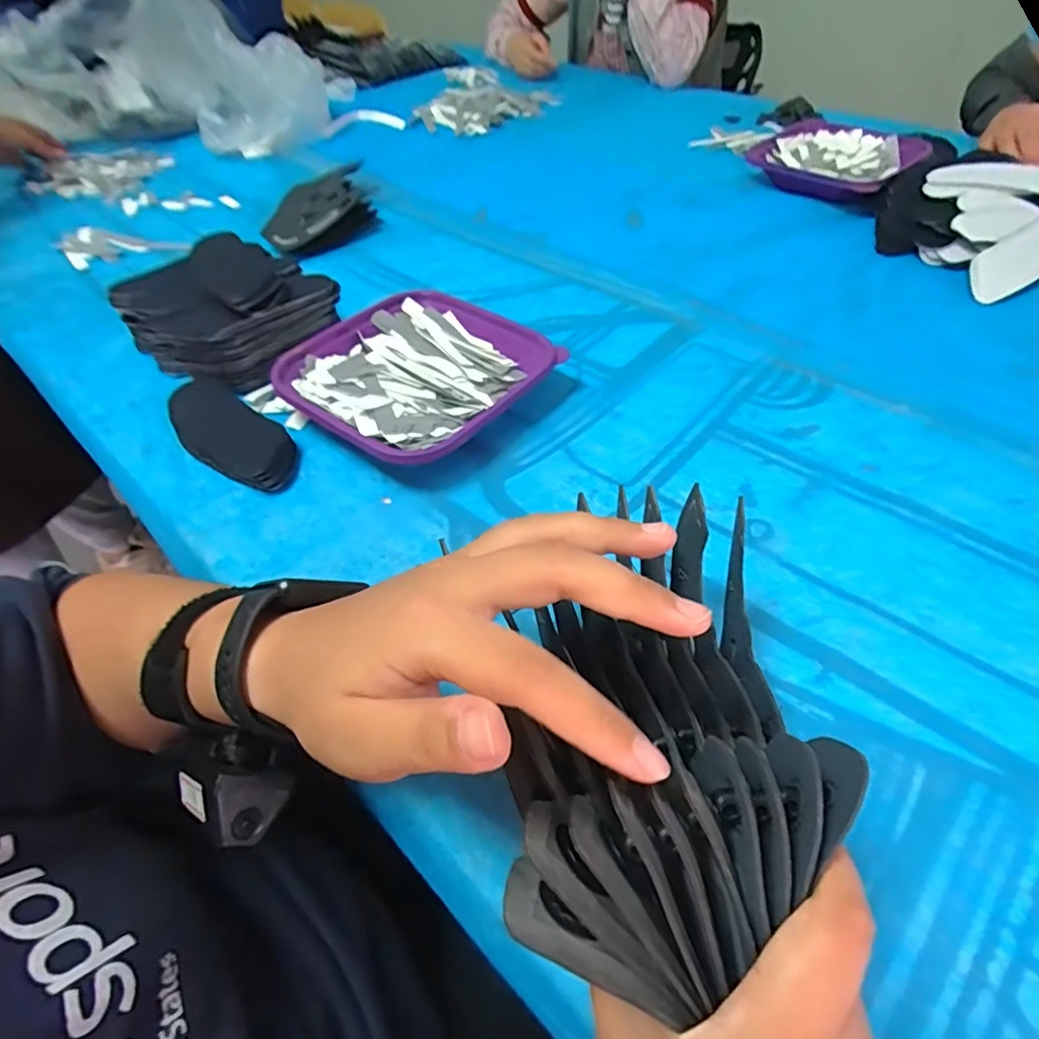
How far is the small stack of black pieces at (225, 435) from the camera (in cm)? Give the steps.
Edge pixels: (171, 395), (294, 480)
Actual size ≈ 11.6 cm
Size in the image = √((294 − 171)² + (480 − 395)²) = 150 px
Focal length ≈ 580 px
Distance from the camera = focal length × actual size ÷ size in the image = 580 × 11.6 ÷ 150 = 44.9 cm
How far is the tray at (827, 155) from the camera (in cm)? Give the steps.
Edge pixels: (746, 159), (932, 144)
Actual size ≈ 25.7 cm
Size in the image = √((932 − 746)² + (159 − 144)²) = 187 px
Distance from the camera = focal length × actual size ÷ size in the image = 580 × 25.7 ÷ 187 = 79.7 cm
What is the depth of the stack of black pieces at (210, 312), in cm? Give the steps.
Edge pixels: (159, 368), (329, 276)
Actual size ≈ 17.3 cm
Size in the image = √((329 − 159)² + (368 − 276)²) = 193 px
Distance from the camera = focal length × actual size ÷ size in the image = 580 × 17.3 ÷ 193 = 52.0 cm
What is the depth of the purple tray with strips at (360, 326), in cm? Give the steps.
Edge pixels: (271, 382), (567, 351)
Actual size ≈ 24.6 cm
Size in the image = √((567 − 271)² + (382 − 351)²) = 298 px
Distance from the camera = focal length × actual size ÷ size in the image = 580 × 24.6 ÷ 298 = 47.9 cm
